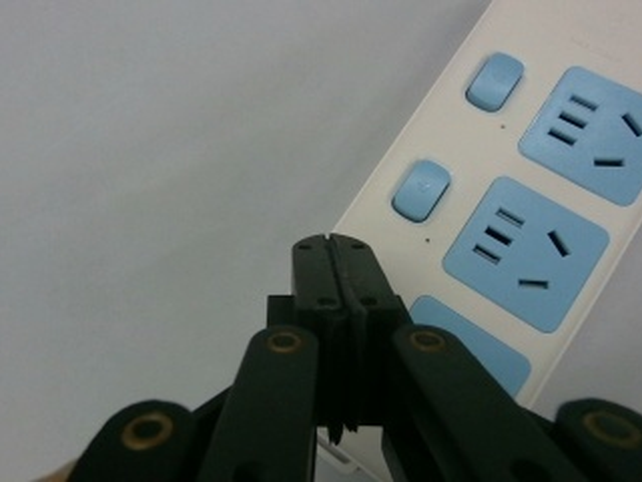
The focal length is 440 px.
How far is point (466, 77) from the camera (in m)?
0.137
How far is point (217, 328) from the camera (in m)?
0.161
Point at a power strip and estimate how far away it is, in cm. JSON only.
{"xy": [510, 193], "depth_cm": 12.6}
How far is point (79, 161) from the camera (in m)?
0.187
